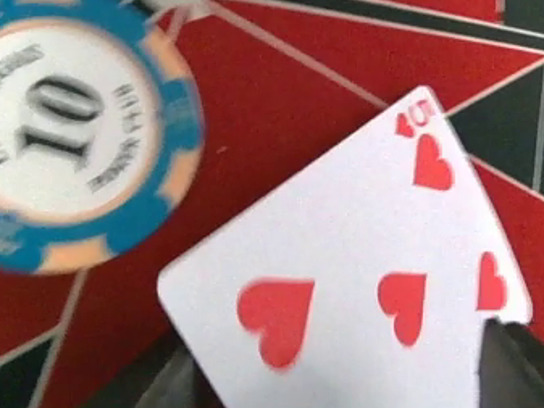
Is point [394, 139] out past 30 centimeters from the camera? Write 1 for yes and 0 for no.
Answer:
0
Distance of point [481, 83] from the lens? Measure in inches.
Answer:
5.9 inches
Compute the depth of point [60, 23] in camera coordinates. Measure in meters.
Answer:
0.085 meters
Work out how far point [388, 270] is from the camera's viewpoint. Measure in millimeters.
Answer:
114 millimeters
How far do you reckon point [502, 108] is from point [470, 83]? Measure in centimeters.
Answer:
1.3 centimeters
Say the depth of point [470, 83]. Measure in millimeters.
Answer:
148 millimeters
